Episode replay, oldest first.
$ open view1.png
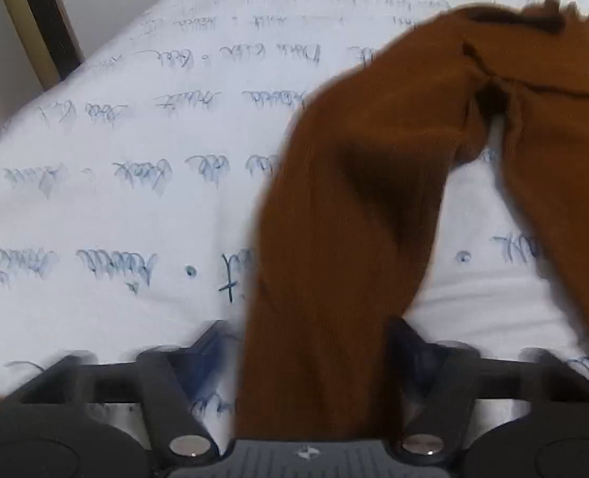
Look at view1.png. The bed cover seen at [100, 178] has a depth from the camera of 20.8 centimetres.
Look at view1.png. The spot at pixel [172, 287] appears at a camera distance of 16.5 centimetres.
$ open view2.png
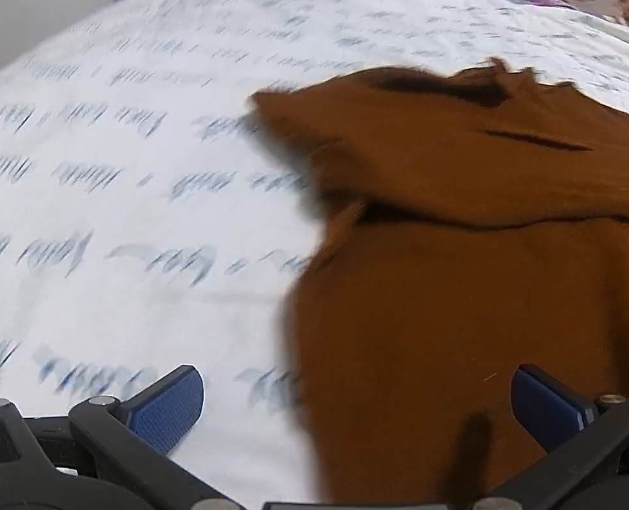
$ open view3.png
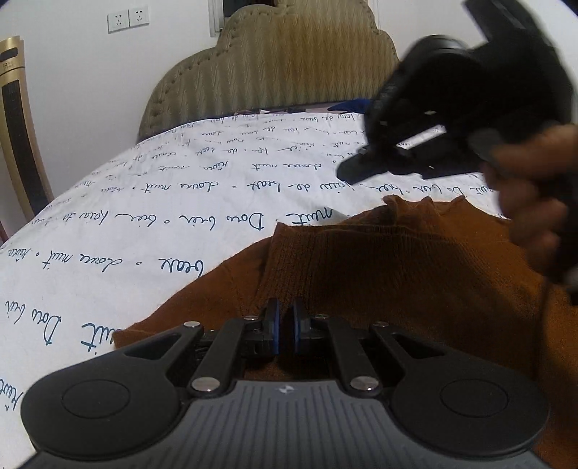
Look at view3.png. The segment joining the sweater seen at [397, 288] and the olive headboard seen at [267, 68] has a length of 126.2 centimetres.
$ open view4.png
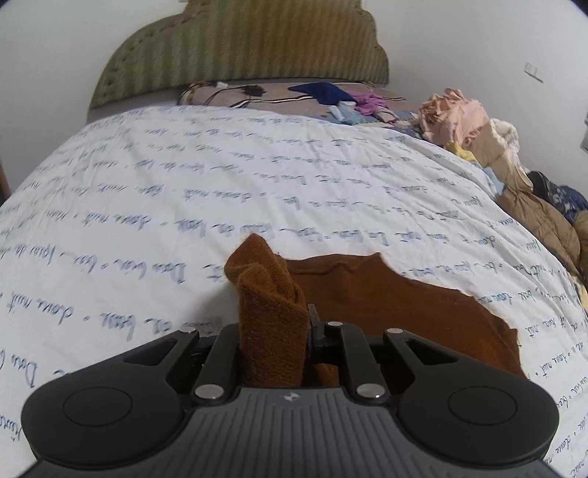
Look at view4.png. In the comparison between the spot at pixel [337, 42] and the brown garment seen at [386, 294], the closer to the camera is the brown garment seen at [386, 294].
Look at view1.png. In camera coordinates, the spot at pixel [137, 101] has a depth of 25.5 centimetres.
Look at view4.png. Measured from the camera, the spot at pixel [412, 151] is 63.2 centimetres away.
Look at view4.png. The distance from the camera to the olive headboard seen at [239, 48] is 99.7 centimetres.
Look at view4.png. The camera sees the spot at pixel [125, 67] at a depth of 72.2 centimetres.
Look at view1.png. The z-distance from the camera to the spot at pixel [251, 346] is 13.4 centimetres.
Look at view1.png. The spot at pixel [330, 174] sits 17.2 centimetres from the camera.
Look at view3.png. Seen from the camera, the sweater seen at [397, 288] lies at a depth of 15.7 centimetres.
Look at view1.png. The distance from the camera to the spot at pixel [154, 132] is 23.3 centimetres.
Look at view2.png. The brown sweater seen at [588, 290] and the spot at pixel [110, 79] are 36.1 centimetres apart.
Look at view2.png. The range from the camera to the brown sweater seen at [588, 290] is 20.1 centimetres.
